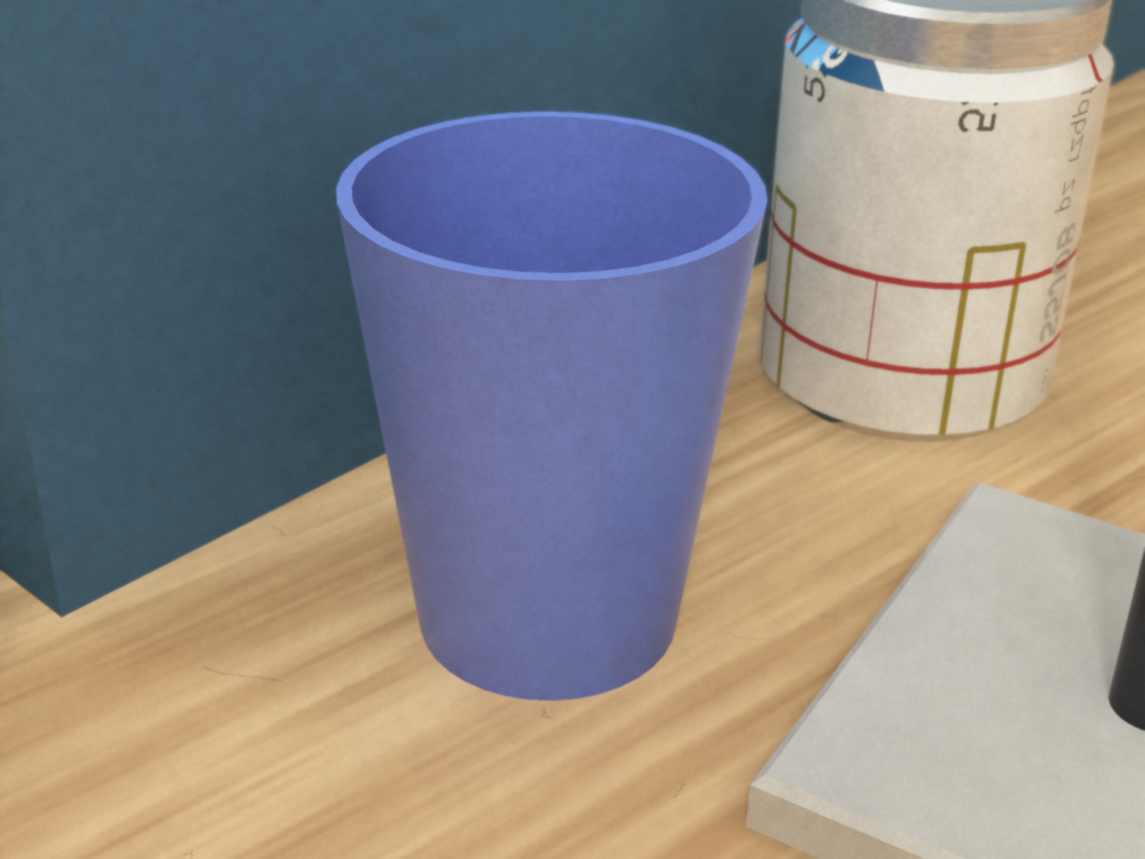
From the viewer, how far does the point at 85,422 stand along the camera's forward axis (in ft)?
1.158

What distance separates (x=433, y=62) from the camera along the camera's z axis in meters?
0.391

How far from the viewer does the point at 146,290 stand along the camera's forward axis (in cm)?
35.2

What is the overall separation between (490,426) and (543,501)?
20 mm

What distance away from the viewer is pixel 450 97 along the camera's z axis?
15.75 inches

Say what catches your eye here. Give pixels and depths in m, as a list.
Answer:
- cup [550, 378]: 0.293 m

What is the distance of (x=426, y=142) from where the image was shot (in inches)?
13.43

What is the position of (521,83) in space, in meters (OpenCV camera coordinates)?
(-0.013, -0.090, 0.417)

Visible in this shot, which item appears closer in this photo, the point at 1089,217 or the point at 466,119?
the point at 466,119

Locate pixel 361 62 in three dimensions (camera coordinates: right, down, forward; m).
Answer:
(-0.049, -0.085, 0.374)

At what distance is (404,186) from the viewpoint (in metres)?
0.339

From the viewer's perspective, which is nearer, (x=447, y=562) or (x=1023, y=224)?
(x=447, y=562)

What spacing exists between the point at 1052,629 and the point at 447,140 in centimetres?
16.7

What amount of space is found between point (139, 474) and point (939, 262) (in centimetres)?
20.3

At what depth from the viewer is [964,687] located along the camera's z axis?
1.080 feet

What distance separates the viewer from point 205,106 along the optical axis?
346 mm

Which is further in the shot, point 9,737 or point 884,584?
point 884,584

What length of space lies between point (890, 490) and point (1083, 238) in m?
0.187
